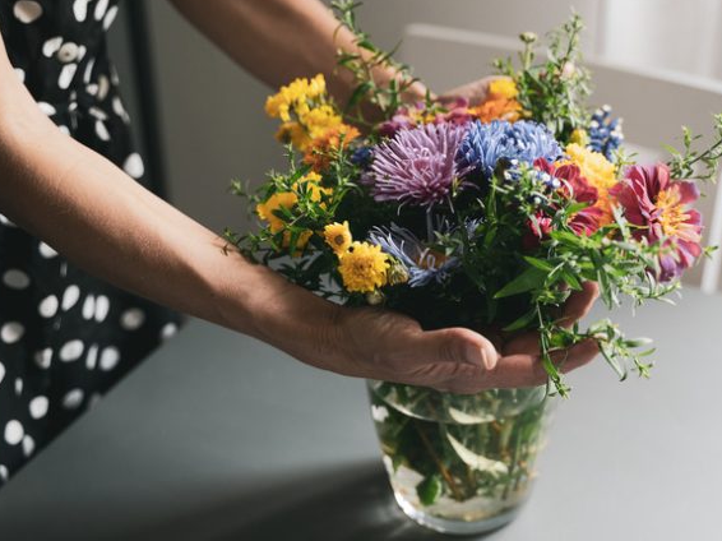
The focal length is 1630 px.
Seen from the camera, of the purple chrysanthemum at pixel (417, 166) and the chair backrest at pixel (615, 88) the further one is the chair backrest.
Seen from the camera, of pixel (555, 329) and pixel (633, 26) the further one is pixel (633, 26).
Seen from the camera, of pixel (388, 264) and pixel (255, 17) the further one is pixel (255, 17).
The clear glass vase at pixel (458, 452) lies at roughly 1.3 m from the camera.
